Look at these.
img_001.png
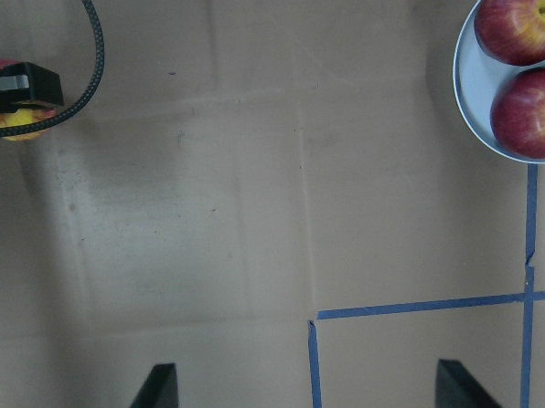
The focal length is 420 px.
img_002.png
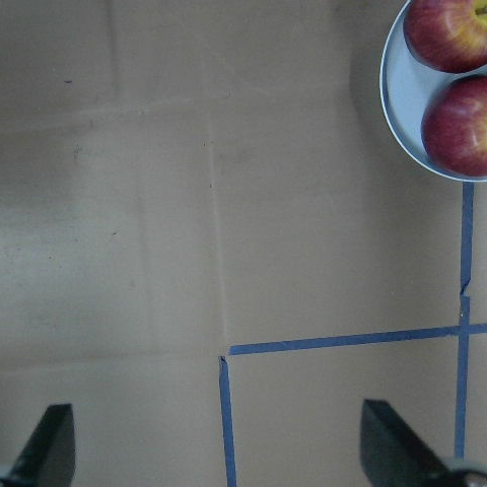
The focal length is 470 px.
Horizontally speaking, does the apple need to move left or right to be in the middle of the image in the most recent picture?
left

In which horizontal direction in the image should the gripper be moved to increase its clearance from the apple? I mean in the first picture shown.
left

